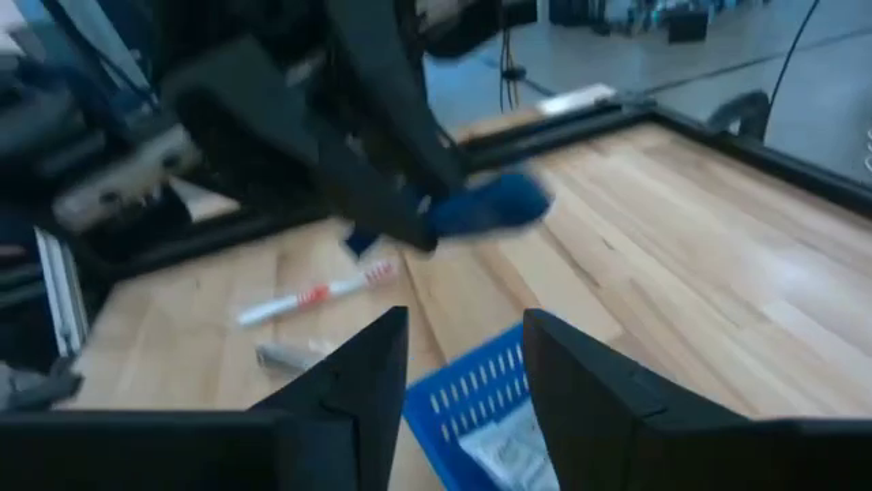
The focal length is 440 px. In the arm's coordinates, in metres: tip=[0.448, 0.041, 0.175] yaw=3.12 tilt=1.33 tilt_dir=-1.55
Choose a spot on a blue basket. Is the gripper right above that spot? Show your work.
Blue basket: pixel (470, 393)
Spot straight below the gripper: (474, 323)
Gap right in the picture ≈ -0.017 m
Gap up in the picture ≈ 0.096 m (measured parallel to the ground, though from here the point appears below the landing spot)
Picture right, in the arm's axes = (cos(yaw), sin(yaw)) = (cos(3.12), sin(3.12)) = (-1.000, 0.022)
Picture up, in the arm's axes = (-sin(yaw), cos(yaw)) = (-0.022, -1.000)
Move = gap right × picture right + gap up × picture up = -0.017 × (-1.000, 0.022) + 0.096 × (-0.022, -1.000) = (0.015, -0.096) m
Goal = tip + move = (0.448, 0.041) + (0.015, -0.096) = (0.463, -0.055) m
Distance to move = √(0.015² + (-0.096)²) = 0.097 m
Lined up (within 0.02 m)? 0.097 ≥ 0.02, so no
